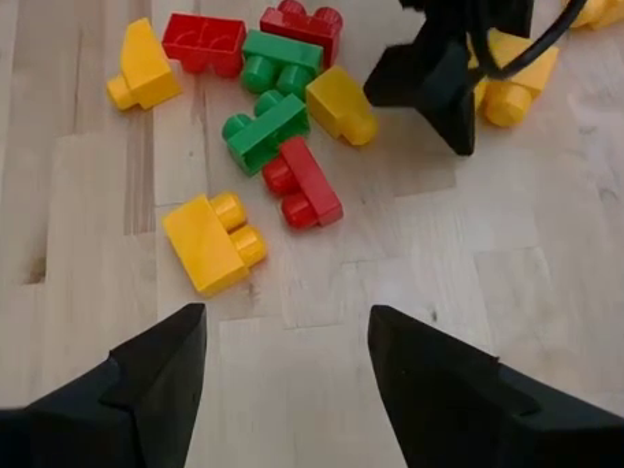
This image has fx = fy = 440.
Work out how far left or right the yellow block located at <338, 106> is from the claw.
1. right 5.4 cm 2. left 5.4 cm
1.
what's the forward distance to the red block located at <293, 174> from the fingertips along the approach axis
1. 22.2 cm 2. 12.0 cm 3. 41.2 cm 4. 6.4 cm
1.
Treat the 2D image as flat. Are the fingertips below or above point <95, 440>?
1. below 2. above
2.
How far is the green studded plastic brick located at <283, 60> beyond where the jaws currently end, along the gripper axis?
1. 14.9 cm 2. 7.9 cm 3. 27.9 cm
3.
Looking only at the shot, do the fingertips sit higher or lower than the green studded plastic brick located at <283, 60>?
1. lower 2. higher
1.
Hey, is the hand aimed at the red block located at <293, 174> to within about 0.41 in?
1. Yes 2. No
2.
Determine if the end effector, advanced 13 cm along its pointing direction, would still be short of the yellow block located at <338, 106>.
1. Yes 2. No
1.
